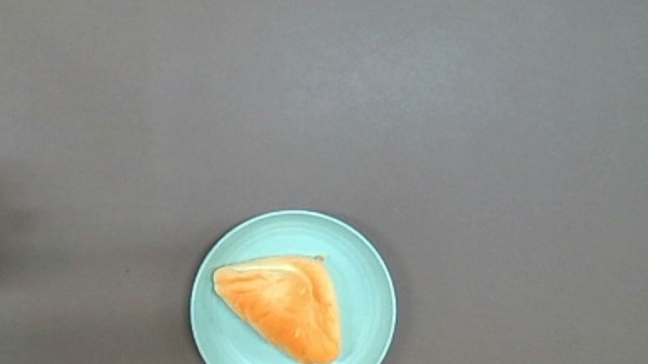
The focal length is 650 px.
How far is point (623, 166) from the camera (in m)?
0.632
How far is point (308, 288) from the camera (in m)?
0.616
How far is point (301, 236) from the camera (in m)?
0.637
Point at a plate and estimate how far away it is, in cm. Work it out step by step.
Position in the image: (246, 363)
Edges: (191, 310), (394, 310)
Size in the image = 394 − 191 = 203 px
Actual size ≈ 20.1 cm
Depth = focal length × actual size / size in the image = 650 × 20.1 / 203 = 64.4 cm
